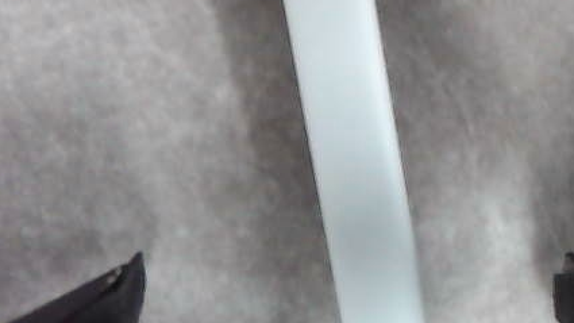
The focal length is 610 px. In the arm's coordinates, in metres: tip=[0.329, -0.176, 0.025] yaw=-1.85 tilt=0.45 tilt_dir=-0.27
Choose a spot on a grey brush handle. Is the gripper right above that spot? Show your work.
Grey brush handle: at (351, 180)
Going straight down, the gripper lands at: (354, 276)
Gap right in the image ≈ -0.001 m
Gap up in the image ≈ 0.021 m
Image right, in the arm's axes = (cos(yaw), sin(yaw)) = (cos(-1.85), sin(-1.85)) = (-0.276, -0.961)
Image up, in the arm's axes = (-sin(yaw), cos(yaw)) = (0.961, -0.276)
Move = gap right × image right + gap up × image up = -0.001 × (-0.276, -0.961) + 0.021 × (0.961, -0.276) = (0.020, -0.005) m
New position = tip + move = (0.329, -0.176) + (0.020, -0.005) = (0.349, -0.181) m
Length of the move = √(0.020² + (-0.005)²) = 0.021 m
Lined up (within 0.02 m)? 0.021 ≥ 0.02, so no
